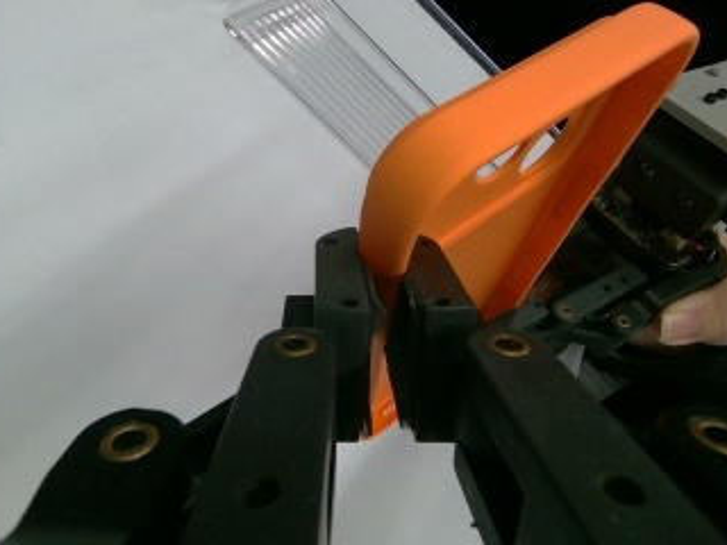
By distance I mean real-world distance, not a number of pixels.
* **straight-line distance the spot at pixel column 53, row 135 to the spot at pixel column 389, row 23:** 328 mm
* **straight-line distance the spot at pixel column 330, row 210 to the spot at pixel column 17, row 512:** 223 mm
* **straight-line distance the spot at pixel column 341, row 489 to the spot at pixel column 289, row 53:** 301 mm
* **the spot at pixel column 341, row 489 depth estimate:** 244 mm
